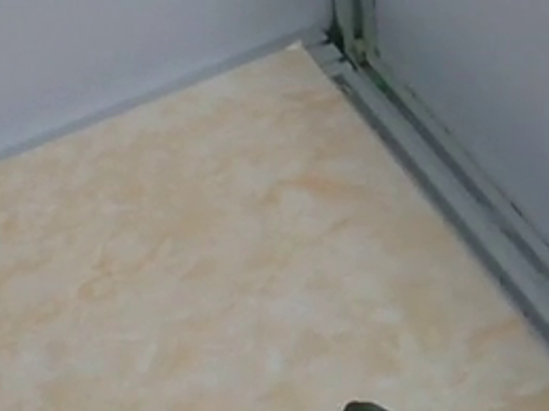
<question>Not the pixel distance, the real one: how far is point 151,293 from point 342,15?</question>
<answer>Straight-line distance, point 151,293 to point 342,15: 319 mm.</answer>
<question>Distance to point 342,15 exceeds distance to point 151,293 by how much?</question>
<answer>Point 342,15 is farther from the camera than point 151,293 by 184 mm.</answer>
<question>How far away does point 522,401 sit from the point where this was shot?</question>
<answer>Point 522,401 is at a depth of 548 mm.</answer>
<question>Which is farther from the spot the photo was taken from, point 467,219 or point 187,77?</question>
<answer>In this photo, of point 467,219 and point 187,77, the more distant one is point 187,77.</answer>
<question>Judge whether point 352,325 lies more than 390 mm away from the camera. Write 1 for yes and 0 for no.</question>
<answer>1</answer>
